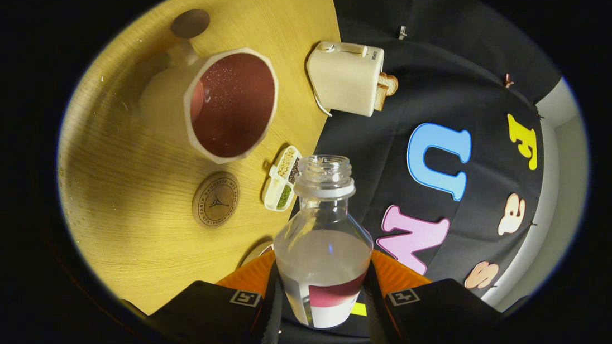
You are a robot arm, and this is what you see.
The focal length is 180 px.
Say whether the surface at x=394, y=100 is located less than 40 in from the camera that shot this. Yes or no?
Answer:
Yes
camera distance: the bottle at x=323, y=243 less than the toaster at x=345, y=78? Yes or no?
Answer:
Yes
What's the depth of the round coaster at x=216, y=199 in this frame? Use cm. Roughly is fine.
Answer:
23 cm, roughly.
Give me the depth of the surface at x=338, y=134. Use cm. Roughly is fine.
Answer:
The depth is 67 cm.
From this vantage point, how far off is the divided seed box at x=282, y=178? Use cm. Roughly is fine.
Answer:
37 cm, roughly.
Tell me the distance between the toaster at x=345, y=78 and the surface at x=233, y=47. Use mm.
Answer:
244 mm or so.
